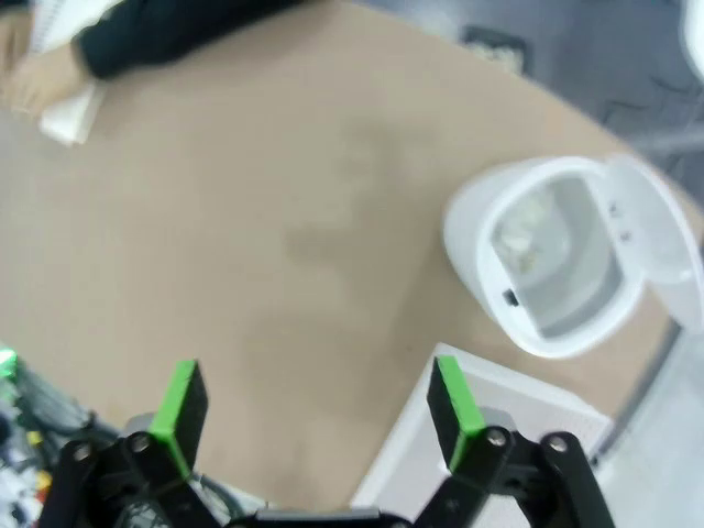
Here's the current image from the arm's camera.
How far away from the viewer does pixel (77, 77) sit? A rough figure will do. 32 centimetres
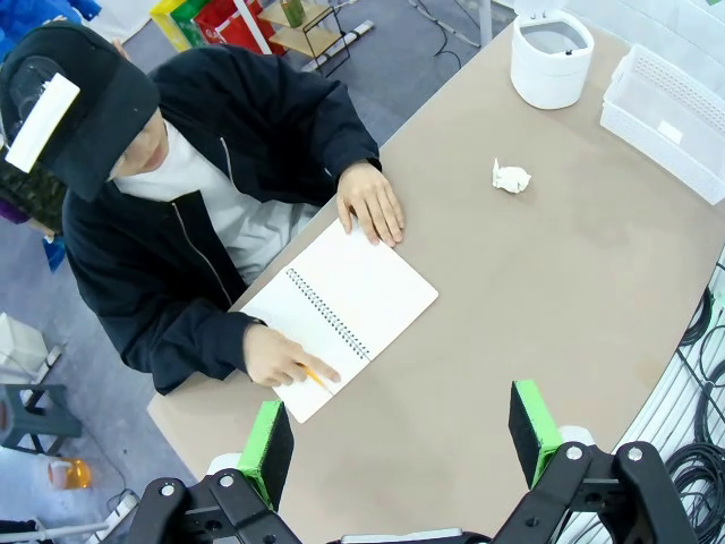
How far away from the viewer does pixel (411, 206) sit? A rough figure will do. 65 centimetres
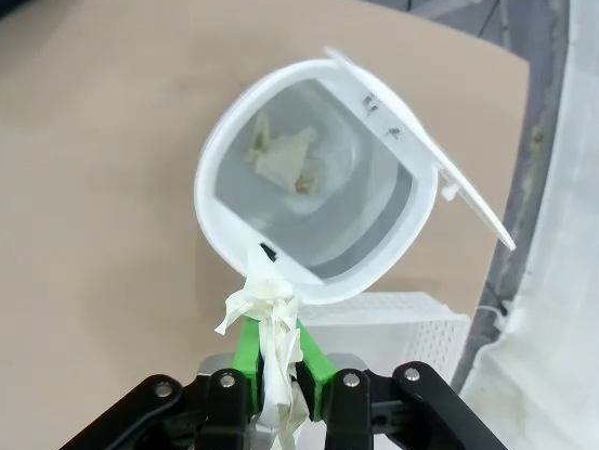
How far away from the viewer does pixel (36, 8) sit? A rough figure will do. 26 centimetres
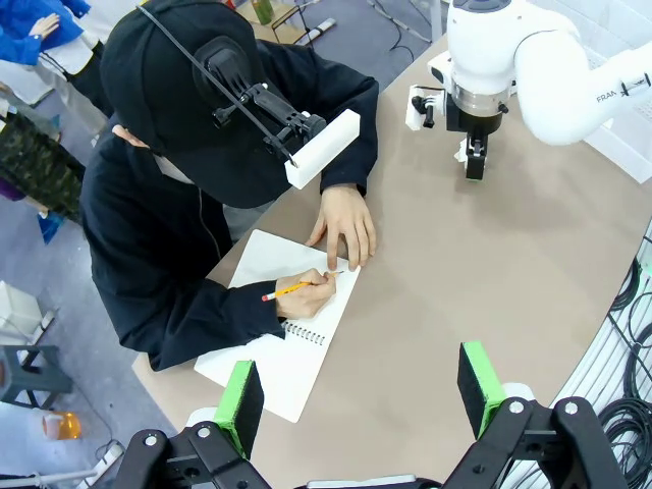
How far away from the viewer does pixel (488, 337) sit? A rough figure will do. 53 centimetres
